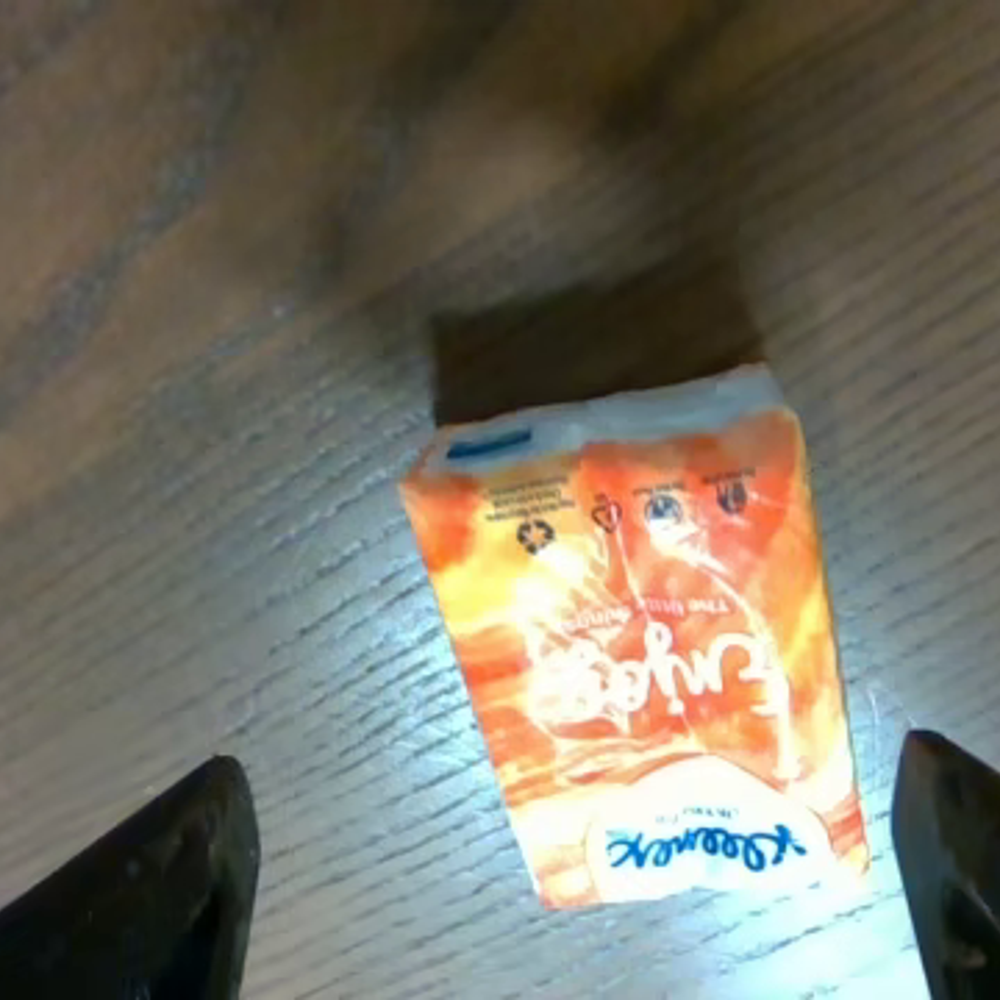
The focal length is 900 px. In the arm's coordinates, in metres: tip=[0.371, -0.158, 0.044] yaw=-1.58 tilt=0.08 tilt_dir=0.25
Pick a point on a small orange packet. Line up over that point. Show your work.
Small orange packet: pixel (606, 512)
Spot straight below the gripper: (557, 696)
Offset right in the picture ~ 0.006 m
Offset up in the picture ~ 0.026 m
Picture right, in the arm's axes = (cos(yaw), sin(yaw)) = (cos(-1.58), sin(-1.58)) = (-0.009, -1.000)
Picture up, in the arm's axes = (-sin(yaw), cos(yaw)) = (1.000, -0.009)
Move = offset right * picture right + offset up * picture up = 0.006 * (-0.009, -1.000) + 0.026 * (1.000, -0.009) = (0.026, -0.006) m
Goal = tip + move = (0.371, -0.158) + (0.026, -0.006) = (0.397, -0.164) m
Distance to move = sqrt(0.026**2 + (-0.006)**2) = 0.027 m
Lined up to begin with (within 0.02 m)? 0.027 >= 0.02, so no
